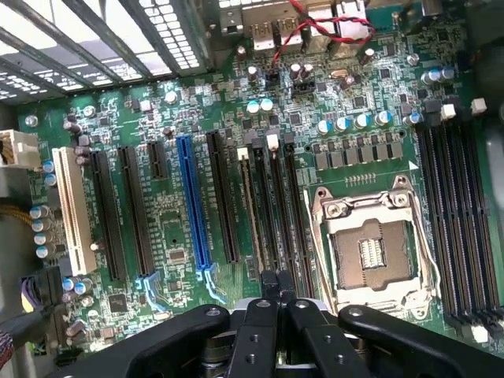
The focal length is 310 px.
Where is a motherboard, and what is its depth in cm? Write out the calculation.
Pixel: (319, 165)
Edge pixels: (34, 227), (489, 175)
Size in the image = √((489 - 34)² + (227 - 175)²) = 458 px
True size ≈ 31.5 cm
Distance = focal length · true size / size in the image = 310 · 31.5 / 458 = 21.3 cm
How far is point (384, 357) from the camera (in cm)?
9.4
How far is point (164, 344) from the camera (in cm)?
8.5
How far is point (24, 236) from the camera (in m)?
0.211
